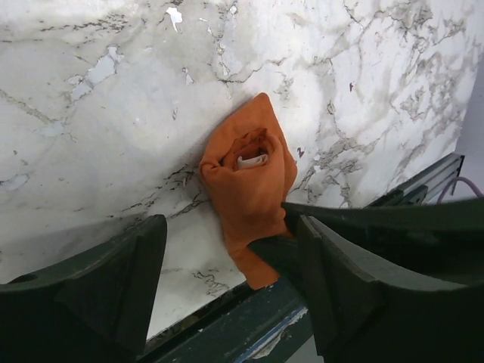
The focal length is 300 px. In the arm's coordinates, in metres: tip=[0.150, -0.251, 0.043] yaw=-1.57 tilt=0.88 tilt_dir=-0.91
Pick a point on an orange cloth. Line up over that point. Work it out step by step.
Orange cloth: at (247, 196)
Spot straight below the gripper: (193, 202)
Offset right in the image ≈ 0.009 m
Offset up in the image ≈ 0.013 m
Image right, in the arm's axes = (cos(yaw), sin(yaw)) = (cos(-1.57), sin(-1.57)) = (0.001, -1.000)
Image up, in the arm's axes = (-sin(yaw), cos(yaw)) = (1.000, 0.001)
Move = offset right × image right + offset up × image up = 0.009 × (0.001, -1.000) + 0.013 × (1.000, 0.001) = (0.013, -0.009) m
Target = tip + move = (0.150, -0.251) + (0.013, -0.009) = (0.163, -0.260) m
Distance to move = √(0.013² + (-0.009)²) = 0.016 m
Lined up to begin with (within 0.02 m)? 0.016 < 0.02, so yes
